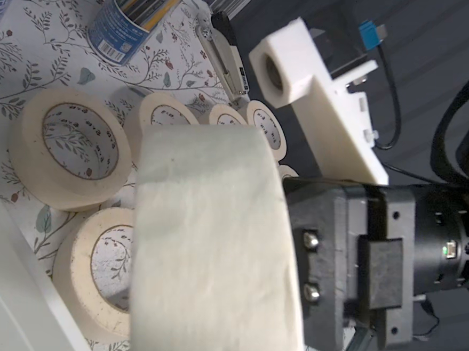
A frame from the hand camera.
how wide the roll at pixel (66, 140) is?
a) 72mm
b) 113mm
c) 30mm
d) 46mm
b)
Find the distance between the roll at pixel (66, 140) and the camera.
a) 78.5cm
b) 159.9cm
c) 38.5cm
c)
